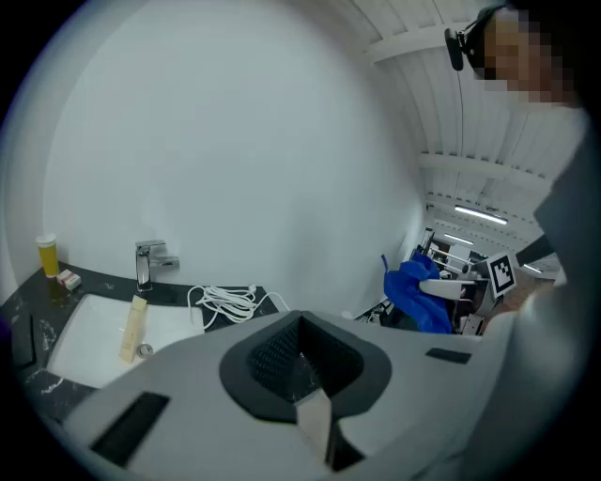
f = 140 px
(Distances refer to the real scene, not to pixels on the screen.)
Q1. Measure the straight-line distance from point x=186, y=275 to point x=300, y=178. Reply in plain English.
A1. From point x=186, y=275 to point x=300, y=178 it is 0.860 m.

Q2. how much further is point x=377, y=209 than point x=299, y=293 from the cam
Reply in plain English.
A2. Compared with point x=299, y=293, point x=377, y=209 is farther from the lens by 0.351 m.

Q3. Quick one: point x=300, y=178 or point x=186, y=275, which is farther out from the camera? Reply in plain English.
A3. Between point x=186, y=275 and point x=300, y=178, the one lying at greater depth is point x=300, y=178.

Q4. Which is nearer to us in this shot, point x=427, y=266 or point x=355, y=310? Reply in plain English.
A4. In this photo, of point x=427, y=266 and point x=355, y=310, the one closer to the camera is point x=427, y=266.

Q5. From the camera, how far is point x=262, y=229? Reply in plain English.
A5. The camera sees point x=262, y=229 at a depth of 0.796 m.

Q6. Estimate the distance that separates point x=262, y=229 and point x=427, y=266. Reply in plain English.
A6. The real-world distance between point x=262, y=229 and point x=427, y=266 is approximately 0.756 m.

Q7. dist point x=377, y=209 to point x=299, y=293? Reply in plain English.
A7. In the real scene, point x=377, y=209 and point x=299, y=293 are separated by 1.262 m, point to point.

